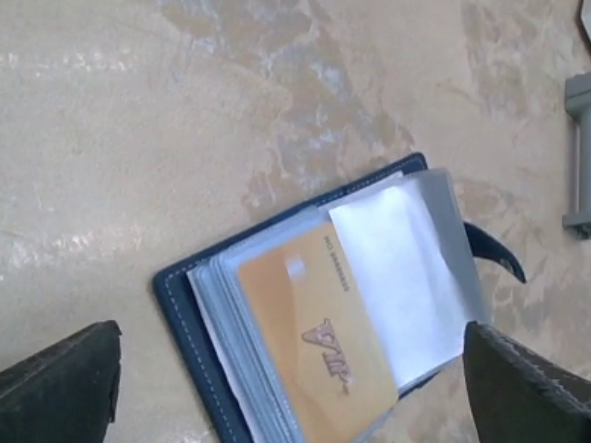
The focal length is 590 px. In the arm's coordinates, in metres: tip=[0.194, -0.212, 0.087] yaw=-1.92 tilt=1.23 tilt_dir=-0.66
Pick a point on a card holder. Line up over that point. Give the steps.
Card holder: pixel (171, 287)
Going straight down, the gripper lands at: (150, 354)
Offset right in the image ≈ 0.003 m
Offset up in the image ≈ 0.023 m
Image right, in the arm's axes = (cos(yaw), sin(yaw)) = (cos(-1.92), sin(-1.92)) = (-0.342, -0.940)
Image up, in the arm's axes = (-sin(yaw), cos(yaw)) = (0.940, -0.342)
Move = offset right * image right + offset up * image up = 0.003 * (-0.342, -0.940) + 0.023 * (0.940, -0.342) = (0.021, -0.011) m
New position = tip + move = (0.194, -0.212) + (0.021, -0.011) = (0.215, -0.223) m
Distance to move = sqrt(0.021^2 + (-0.011)^2) = 0.024 m
Lined up before moving (within 0.02 m)? 0.024 >= 0.02, so no
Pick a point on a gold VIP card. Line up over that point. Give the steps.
Gold VIP card: pixel (300, 289)
Going straight down, the gripper lands at: (150, 354)
Offset right in the image ≈ 0.054 m
Offset up in the image ≈ 0.028 m
Image right, in the arm's axes = (cos(yaw), sin(yaw)) = (cos(-1.92), sin(-1.92)) = (-0.342, -0.940)
Image up, in the arm's axes = (-sin(yaw), cos(yaw)) = (0.940, -0.342)
Move = offset right * image right + offset up * image up = 0.054 * (-0.342, -0.940) + 0.028 * (0.940, -0.342) = (0.008, -0.060) m
New position = tip + move = (0.194, -0.212) + (0.008, -0.060) = (0.202, -0.272) m
Distance to move = sqrt(0.008^2 + (-0.060)^2) = 0.061 m
Lined up before moving (within 0.02 m)? 0.061 >= 0.02, so no
